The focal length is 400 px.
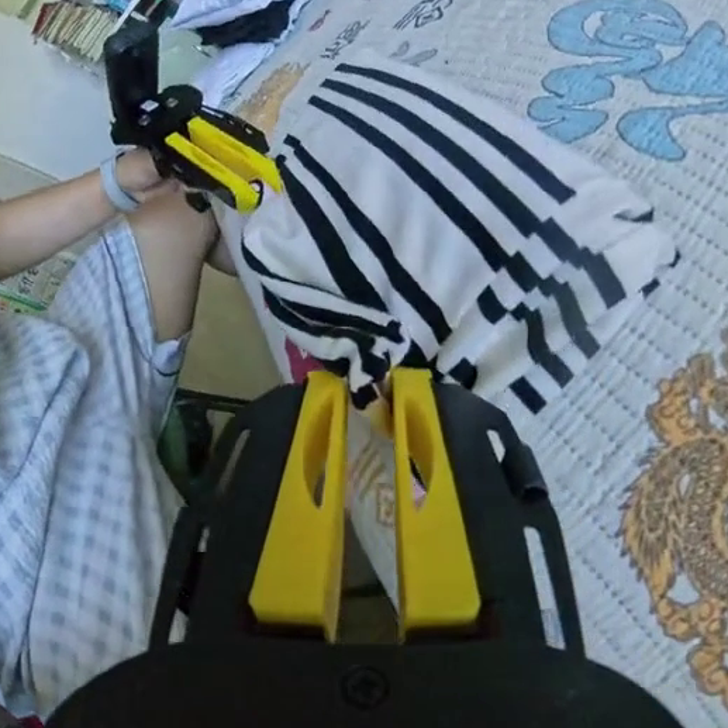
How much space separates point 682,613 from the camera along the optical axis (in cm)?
11.0

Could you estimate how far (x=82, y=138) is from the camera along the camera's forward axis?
7.368 feet

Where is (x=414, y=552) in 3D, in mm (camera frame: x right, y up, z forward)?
(9, -34, 67)

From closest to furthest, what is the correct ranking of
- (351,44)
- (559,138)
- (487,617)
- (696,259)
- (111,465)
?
(487,617) → (696,259) → (559,138) → (111,465) → (351,44)

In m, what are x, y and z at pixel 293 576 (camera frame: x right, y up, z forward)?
(-0.013, -0.037, 0.063)

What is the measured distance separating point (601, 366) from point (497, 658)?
15.7 centimetres

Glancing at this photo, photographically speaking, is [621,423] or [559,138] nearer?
[621,423]

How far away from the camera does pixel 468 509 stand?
7.5 cm

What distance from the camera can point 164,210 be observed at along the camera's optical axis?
1.817ft

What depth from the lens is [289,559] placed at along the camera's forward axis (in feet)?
0.22

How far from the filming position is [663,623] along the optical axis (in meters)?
0.11

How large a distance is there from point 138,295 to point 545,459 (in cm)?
51.7

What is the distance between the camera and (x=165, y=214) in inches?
21.78

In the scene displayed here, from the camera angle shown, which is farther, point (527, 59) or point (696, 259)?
point (527, 59)

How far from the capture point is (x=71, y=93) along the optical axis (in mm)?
1945

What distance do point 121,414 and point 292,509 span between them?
385mm

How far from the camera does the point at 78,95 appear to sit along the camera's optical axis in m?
1.98

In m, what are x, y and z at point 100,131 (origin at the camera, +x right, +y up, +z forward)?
(-1.958, 1.757, 2.278)

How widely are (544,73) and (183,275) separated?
543mm

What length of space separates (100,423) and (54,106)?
3161mm

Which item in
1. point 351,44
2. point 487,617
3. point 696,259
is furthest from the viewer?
point 351,44

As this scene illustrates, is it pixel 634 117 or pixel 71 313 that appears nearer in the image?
pixel 634 117

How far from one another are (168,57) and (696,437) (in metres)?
2.79
